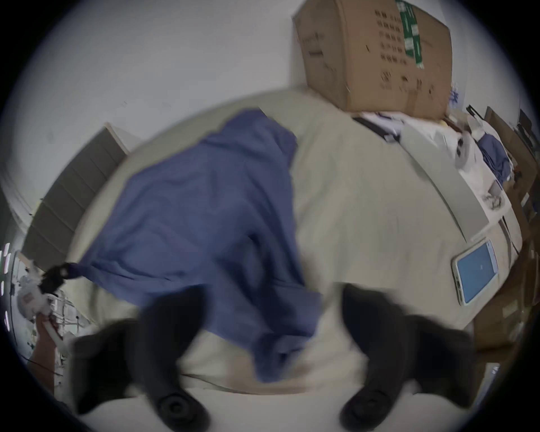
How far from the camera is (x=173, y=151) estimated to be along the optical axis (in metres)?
0.463

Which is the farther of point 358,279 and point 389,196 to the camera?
point 389,196

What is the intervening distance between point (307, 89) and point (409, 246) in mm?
822

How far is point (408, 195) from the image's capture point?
0.194 m

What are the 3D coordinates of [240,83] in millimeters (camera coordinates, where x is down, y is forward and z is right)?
(-816, 749, -177)

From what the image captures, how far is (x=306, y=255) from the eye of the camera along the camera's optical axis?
0.600 feet

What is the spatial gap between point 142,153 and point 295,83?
3.184 ft

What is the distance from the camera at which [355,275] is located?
0.157 metres

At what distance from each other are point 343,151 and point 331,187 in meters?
0.106

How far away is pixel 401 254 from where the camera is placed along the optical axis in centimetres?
15.4

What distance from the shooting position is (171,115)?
2.772 feet

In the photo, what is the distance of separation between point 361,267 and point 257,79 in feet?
3.528

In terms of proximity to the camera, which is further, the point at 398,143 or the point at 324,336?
the point at 398,143

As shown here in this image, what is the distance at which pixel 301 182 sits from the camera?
9.83 inches

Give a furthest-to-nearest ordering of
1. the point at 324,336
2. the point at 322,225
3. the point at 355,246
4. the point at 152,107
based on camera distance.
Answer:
the point at 152,107 → the point at 322,225 → the point at 355,246 → the point at 324,336

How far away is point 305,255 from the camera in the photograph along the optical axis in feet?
0.601

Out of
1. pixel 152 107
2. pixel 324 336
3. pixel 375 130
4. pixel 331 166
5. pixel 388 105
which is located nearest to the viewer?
pixel 324 336

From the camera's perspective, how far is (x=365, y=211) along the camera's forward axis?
0.197 m

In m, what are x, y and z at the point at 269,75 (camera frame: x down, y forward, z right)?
(-0.849, 0.719, 0.000)

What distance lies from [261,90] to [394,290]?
1056 mm

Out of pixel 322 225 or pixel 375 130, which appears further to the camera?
pixel 375 130

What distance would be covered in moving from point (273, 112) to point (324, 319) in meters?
0.550

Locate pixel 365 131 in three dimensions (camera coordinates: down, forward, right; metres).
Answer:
(-0.207, 0.309, 0.234)
